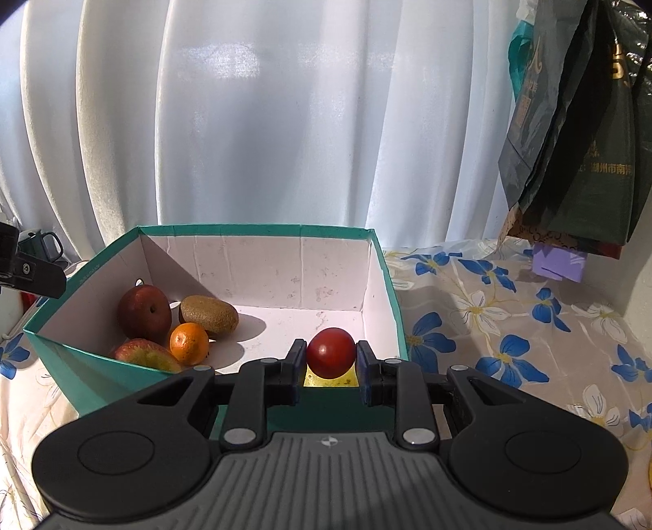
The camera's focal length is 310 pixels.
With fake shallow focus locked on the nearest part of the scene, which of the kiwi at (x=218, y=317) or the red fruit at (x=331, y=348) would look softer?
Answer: The kiwi.
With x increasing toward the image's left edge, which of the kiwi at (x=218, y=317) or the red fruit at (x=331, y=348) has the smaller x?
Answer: The red fruit.
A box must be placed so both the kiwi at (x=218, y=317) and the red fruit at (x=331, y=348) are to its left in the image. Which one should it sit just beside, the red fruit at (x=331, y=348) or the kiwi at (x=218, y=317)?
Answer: The red fruit.
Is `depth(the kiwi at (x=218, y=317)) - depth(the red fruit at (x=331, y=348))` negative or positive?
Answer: Positive.
